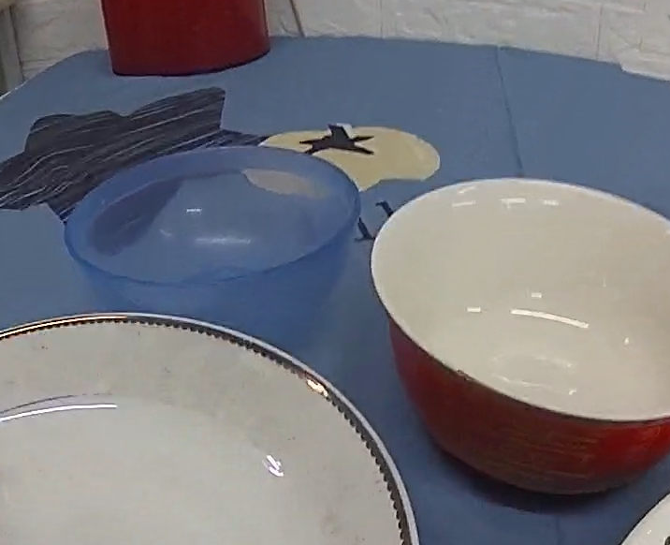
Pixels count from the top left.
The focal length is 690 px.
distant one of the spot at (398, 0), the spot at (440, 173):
The spot at (398, 0).
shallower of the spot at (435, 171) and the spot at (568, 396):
The spot at (568, 396).
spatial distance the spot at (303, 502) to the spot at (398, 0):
52.9 cm.
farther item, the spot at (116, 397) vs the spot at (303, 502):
The spot at (116, 397).
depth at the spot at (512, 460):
16.0 cm.
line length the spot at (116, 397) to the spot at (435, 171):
21.9 cm.
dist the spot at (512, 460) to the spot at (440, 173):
21.9 cm.
